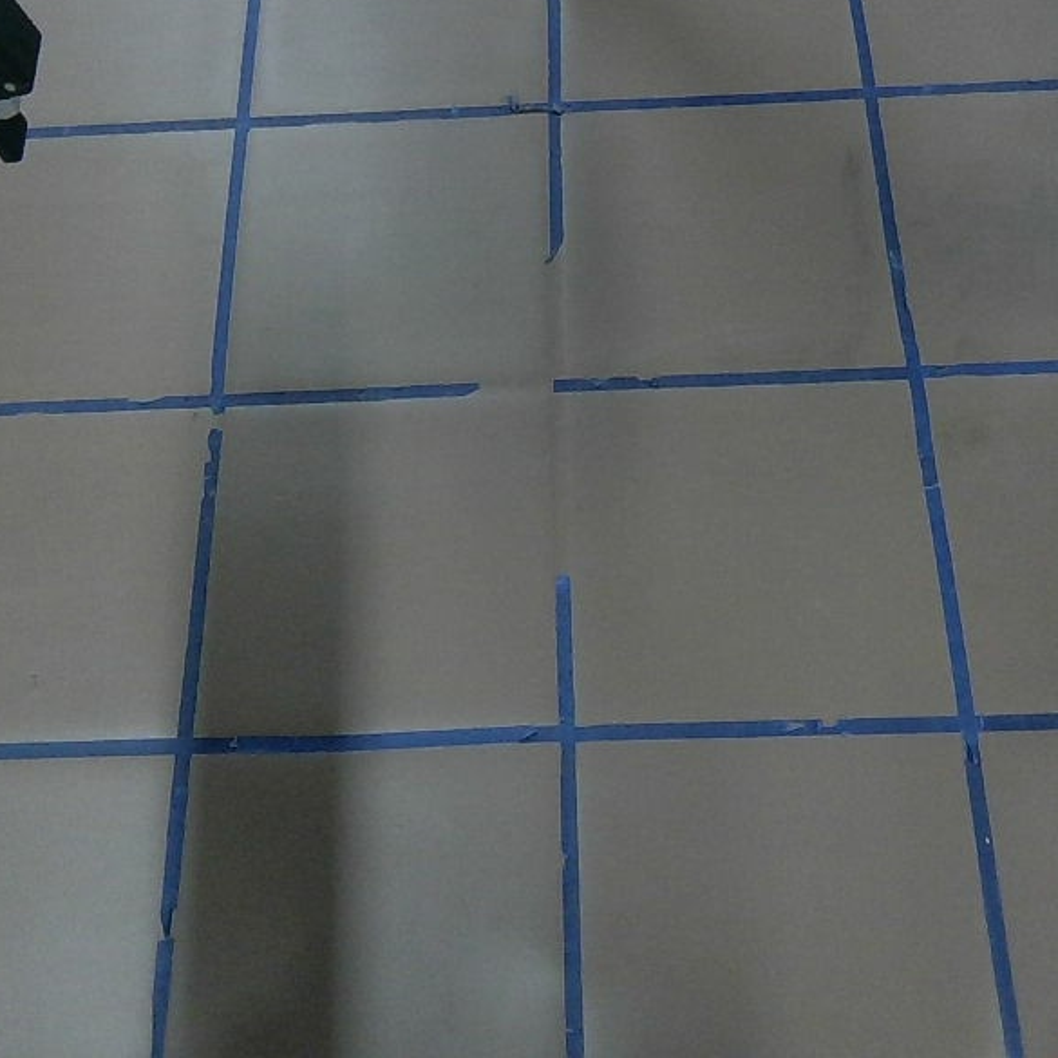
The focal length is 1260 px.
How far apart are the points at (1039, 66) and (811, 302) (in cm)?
27.7
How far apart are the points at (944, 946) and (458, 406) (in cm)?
45.2
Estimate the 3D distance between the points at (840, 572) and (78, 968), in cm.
52.3
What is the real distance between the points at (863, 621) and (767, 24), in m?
0.481
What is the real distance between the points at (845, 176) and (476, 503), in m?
0.371
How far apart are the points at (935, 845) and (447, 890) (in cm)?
29.0
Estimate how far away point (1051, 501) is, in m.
0.829
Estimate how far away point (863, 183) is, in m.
0.941
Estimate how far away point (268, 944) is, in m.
0.744
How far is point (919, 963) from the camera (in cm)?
72.0
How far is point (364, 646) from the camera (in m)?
0.812
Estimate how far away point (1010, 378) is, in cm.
86.9
